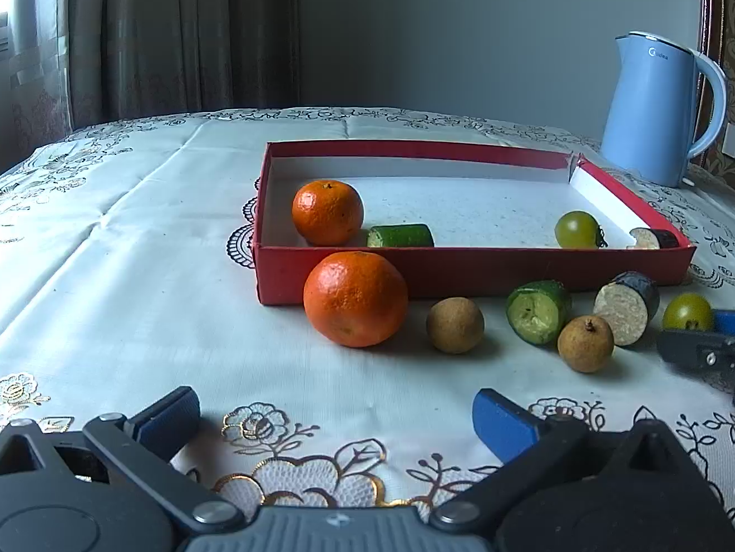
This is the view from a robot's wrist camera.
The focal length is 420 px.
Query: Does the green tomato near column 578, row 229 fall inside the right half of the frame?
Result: yes
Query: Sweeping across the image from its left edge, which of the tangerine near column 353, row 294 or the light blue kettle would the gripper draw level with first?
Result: the tangerine
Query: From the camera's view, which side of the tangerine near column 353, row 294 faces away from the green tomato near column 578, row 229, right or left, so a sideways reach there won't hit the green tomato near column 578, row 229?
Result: left
